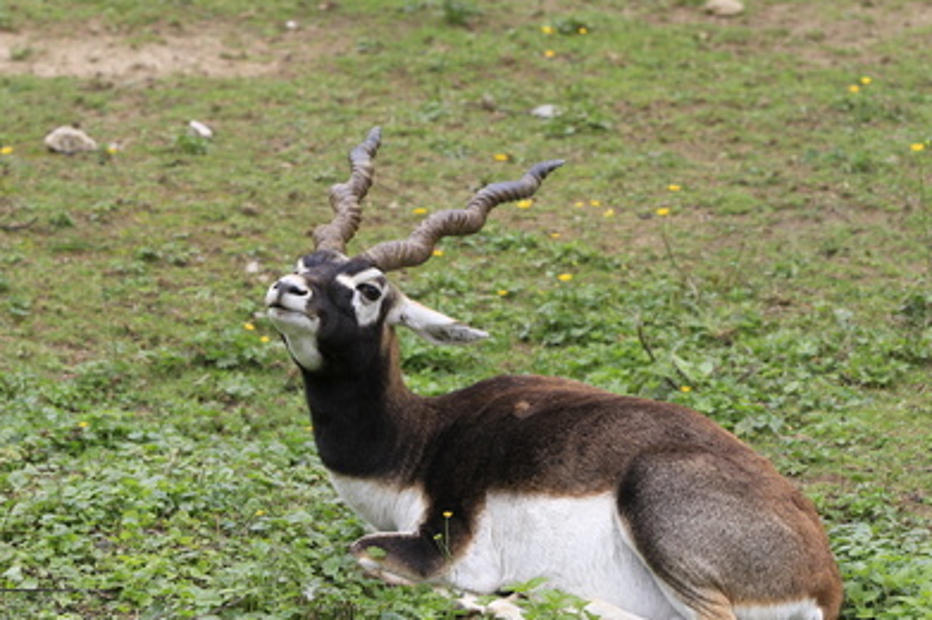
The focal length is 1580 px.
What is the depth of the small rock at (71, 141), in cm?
1108.2
